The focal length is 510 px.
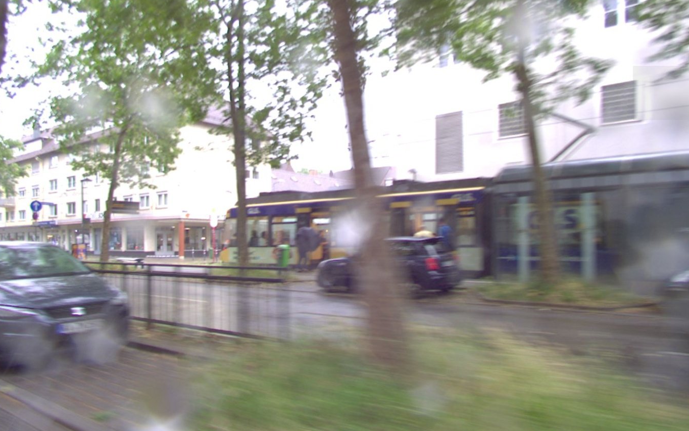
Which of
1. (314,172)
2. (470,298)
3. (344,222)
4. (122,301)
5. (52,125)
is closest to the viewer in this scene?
(122,301)

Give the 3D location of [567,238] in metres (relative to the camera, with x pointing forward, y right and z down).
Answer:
(11.07, 4.68, 0.47)

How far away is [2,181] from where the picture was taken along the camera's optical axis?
42.8 m

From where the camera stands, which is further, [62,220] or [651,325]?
[62,220]

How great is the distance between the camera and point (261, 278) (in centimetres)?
1572

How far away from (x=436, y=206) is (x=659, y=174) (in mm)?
6651

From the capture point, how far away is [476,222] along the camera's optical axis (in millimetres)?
15214

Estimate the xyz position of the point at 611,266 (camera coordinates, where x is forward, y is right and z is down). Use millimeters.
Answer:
(11278, 5712, 1078)

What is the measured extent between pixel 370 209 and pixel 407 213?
54.2 inches

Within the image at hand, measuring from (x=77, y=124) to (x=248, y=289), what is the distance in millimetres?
15293

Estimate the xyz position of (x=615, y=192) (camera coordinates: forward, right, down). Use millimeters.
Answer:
(12695, 6483, -535)

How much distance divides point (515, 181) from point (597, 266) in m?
3.21

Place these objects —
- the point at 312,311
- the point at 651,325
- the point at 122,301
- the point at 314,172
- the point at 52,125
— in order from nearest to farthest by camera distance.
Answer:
1. the point at 122,301
2. the point at 651,325
3. the point at 312,311
4. the point at 52,125
5. the point at 314,172

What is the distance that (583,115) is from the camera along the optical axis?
69.1 feet

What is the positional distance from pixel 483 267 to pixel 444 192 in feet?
8.22

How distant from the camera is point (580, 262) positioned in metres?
13.5

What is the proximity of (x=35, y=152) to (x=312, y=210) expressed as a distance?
5588 centimetres

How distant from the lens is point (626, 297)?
33.0 feet

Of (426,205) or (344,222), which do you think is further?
(344,222)

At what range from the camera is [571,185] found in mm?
11751

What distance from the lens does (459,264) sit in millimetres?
12469

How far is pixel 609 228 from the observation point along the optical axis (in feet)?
43.2
